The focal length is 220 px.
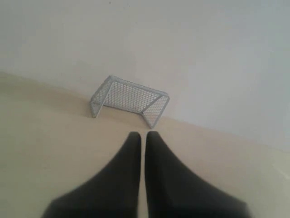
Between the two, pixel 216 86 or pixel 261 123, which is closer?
pixel 216 86

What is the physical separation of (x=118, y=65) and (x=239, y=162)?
0.534 metres

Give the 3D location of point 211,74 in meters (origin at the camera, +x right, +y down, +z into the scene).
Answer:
(0.235, -0.084, 0.780)

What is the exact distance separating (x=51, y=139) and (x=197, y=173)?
1.236ft

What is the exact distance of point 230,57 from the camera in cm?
75.7

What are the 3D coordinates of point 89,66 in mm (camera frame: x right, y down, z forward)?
(-162, -96, 664)

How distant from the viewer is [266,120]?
0.970 m

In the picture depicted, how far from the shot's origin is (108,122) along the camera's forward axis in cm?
62.4

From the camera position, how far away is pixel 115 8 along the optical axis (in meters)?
0.598

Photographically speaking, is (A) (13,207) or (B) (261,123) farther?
(B) (261,123)

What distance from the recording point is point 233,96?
2.816 feet

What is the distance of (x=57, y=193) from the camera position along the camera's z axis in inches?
13.92

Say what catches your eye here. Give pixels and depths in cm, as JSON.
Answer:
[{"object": "goal", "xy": [130, 100], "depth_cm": 73.5}]

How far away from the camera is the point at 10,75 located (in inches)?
24.27

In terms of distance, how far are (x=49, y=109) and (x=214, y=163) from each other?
500 millimetres

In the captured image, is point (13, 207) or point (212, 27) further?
point (212, 27)

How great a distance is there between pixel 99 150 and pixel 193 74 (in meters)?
0.429

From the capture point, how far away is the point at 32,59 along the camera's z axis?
0.616m
